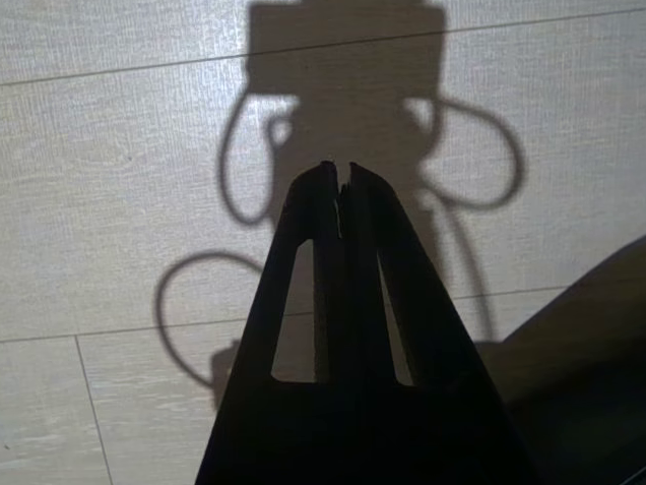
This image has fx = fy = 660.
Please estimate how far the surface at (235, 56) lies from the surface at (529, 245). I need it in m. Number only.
0.254

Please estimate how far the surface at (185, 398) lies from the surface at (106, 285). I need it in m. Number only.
0.113

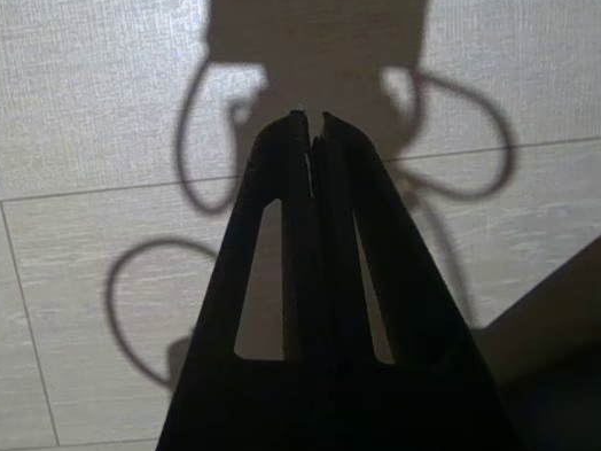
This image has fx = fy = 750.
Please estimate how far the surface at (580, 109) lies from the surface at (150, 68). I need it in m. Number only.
0.269

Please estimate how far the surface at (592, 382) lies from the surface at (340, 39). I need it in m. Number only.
0.277

